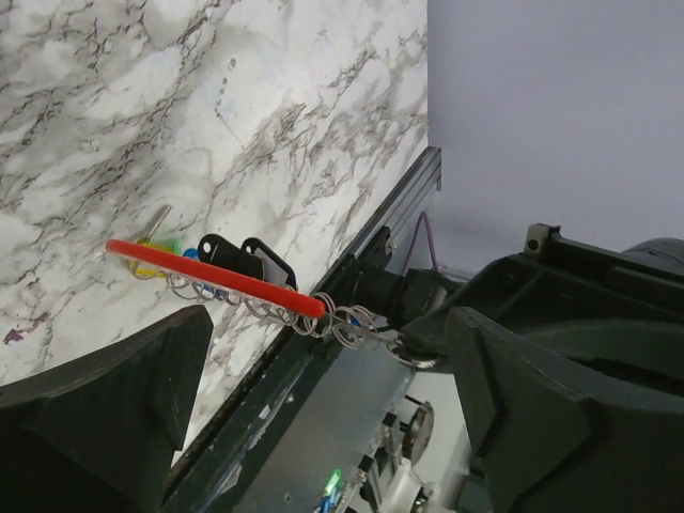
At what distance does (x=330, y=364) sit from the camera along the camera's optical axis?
2.021 feet

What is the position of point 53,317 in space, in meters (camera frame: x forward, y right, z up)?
(0.249, -0.175, -0.034)

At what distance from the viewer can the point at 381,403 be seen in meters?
0.90

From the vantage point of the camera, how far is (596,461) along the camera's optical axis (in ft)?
0.21

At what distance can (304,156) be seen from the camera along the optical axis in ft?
1.38

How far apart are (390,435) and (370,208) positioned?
2.014 feet

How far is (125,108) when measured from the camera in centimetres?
25.1

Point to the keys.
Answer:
(219, 253)

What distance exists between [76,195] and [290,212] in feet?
0.69

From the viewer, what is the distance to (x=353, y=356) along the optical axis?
0.68 m

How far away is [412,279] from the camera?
1.776ft

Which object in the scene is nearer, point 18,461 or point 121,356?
point 18,461

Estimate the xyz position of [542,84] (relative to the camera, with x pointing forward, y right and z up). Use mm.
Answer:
(592, 280, 252)

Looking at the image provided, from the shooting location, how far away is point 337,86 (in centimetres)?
43.5

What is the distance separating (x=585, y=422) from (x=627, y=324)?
5.03 inches

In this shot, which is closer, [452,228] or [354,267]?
[354,267]

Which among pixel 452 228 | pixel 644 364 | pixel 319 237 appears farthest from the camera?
pixel 452 228

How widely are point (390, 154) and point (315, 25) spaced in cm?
24.5

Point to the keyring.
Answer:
(215, 276)
